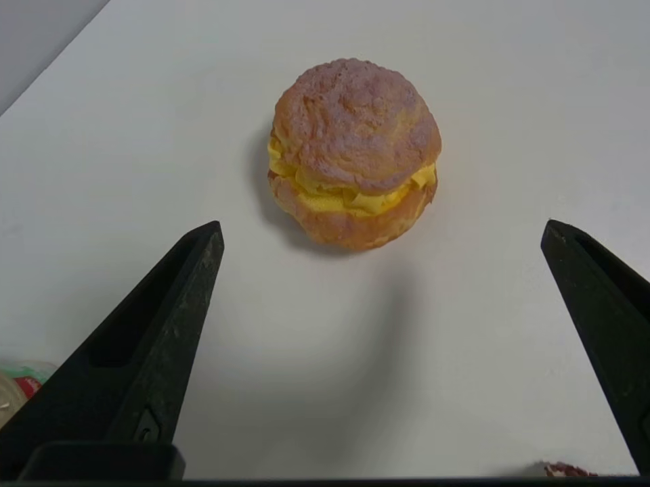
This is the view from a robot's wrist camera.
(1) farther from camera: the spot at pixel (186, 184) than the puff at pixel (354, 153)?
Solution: yes
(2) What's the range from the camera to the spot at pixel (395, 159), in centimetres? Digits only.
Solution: 16.3
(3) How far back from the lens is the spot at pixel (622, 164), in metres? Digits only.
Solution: 0.203
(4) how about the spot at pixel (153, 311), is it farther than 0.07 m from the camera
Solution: yes
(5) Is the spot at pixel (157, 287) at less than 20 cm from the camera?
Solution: yes
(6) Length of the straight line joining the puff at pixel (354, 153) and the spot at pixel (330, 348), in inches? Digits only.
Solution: 3.7
